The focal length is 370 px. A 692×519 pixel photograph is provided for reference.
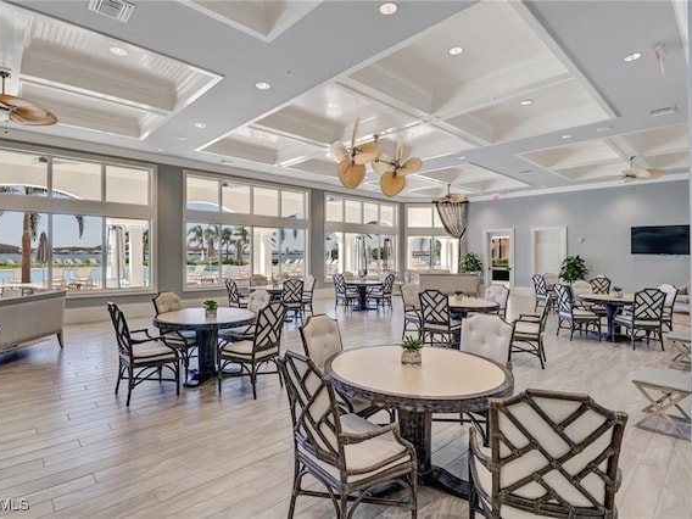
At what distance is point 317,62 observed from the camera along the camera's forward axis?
14.3 ft

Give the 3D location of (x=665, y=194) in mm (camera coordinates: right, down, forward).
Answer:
(9065, -1854, 10935)

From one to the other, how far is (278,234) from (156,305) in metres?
7.05

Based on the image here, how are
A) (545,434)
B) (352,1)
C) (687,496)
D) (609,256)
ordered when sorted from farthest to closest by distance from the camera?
(609,256), (352,1), (687,496), (545,434)

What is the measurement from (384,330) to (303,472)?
5.50 metres

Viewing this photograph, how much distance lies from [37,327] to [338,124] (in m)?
6.17

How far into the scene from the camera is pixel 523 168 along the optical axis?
32.7 ft

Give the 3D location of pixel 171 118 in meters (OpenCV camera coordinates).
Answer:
(-2.96, -2.38, 6.24)

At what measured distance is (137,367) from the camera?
380 centimetres

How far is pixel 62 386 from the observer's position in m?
4.19

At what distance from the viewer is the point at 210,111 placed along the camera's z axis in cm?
591

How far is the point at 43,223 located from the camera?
7.64 m

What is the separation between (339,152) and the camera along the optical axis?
15.8 ft

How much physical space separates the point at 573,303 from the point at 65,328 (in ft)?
32.4

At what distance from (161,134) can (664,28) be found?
7436mm

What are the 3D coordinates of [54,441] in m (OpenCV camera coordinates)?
(-2.38, 1.49, 2.98)

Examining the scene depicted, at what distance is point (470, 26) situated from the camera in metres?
4.35

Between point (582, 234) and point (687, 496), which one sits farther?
point (582, 234)

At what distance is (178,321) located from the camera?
424cm

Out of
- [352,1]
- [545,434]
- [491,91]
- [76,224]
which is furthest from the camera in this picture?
[76,224]

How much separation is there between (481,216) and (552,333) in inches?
320

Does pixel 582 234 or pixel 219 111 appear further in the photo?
pixel 582 234
